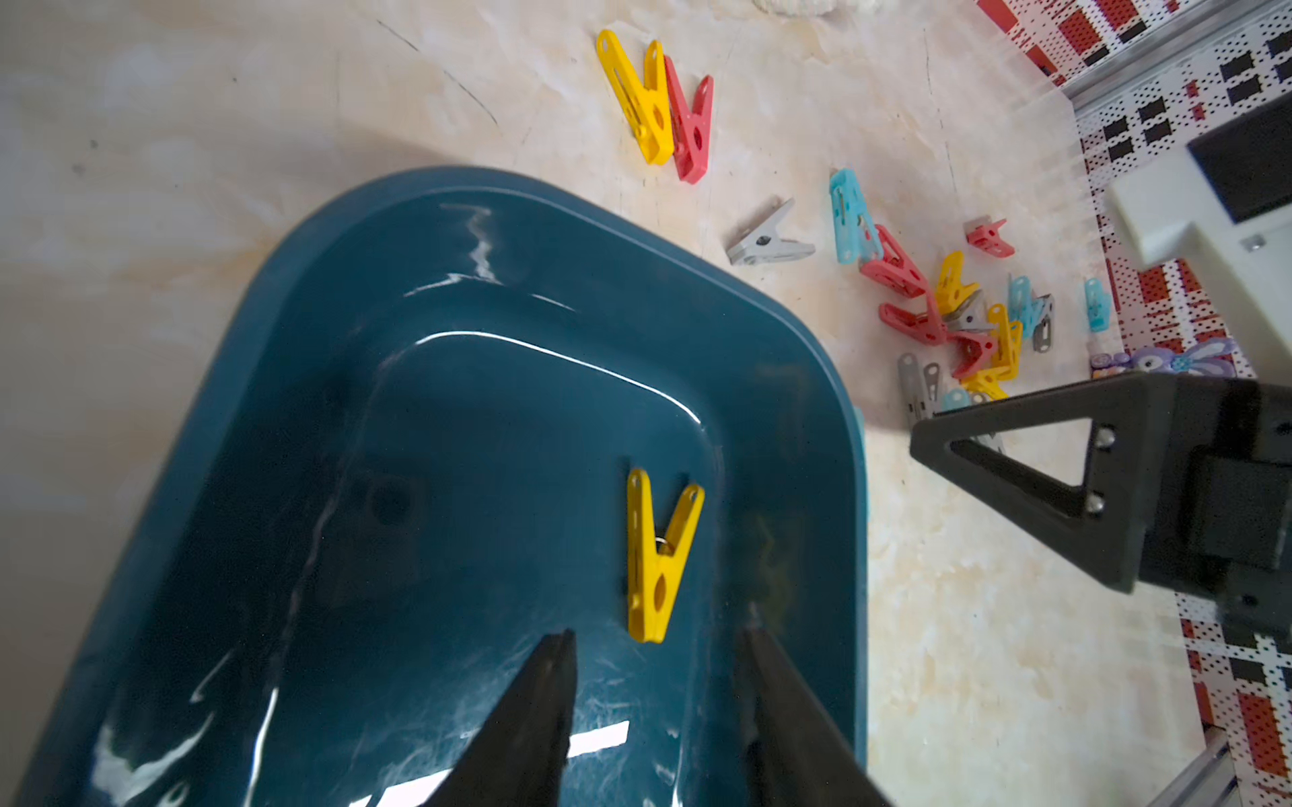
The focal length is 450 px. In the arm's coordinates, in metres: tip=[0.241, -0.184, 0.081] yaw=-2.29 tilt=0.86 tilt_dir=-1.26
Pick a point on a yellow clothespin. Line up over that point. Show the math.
Yellow clothespin: at (643, 102)
Where the gripper would land: (548, 603)
Gap right in the image ≈ 0.028 m
Gap up in the image ≈ 0.193 m
Image right, in the arm's axes = (cos(yaw), sin(yaw)) = (cos(-2.29), sin(-2.29)) = (-0.659, -0.752)
Image up, in the arm's axes = (-sin(yaw), cos(yaw)) = (0.752, -0.659)
Move = gap right × image right + gap up × image up = 0.028 × (-0.659, -0.752) + 0.193 × (0.752, -0.659) = (0.127, -0.148) m
New position = tip + move = (0.241, -0.184) + (0.127, -0.148) = (0.368, -0.332) m
Distance to move = √(0.127² + (-0.148)²) = 0.195 m
Lined up before moving (within 0.02 m)? 0.195 ≥ 0.02, so no
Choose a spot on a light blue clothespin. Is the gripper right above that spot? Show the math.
Light blue clothespin: at (854, 228)
Where the gripper would land: (548, 603)
Gap right in the image ≈ 0.171 m
Gap up in the image ≈ 0.181 m
Image right, in the arm's axes = (cos(yaw), sin(yaw)) = (cos(-2.29), sin(-2.29)) = (-0.659, -0.752)
Image up, in the arm's axes = (-sin(yaw), cos(yaw)) = (0.752, -0.659)
Move = gap right × image right + gap up × image up = 0.171 × (-0.659, -0.752) + 0.181 × (0.752, -0.659) = (0.023, -0.248) m
New position = tip + move = (0.241, -0.184) + (0.023, -0.248) = (0.264, -0.432) m
Distance to move = √(0.023² + (-0.248)²) = 0.249 m
Lined up (within 0.02 m)? 0.249 ≥ 0.02, so no
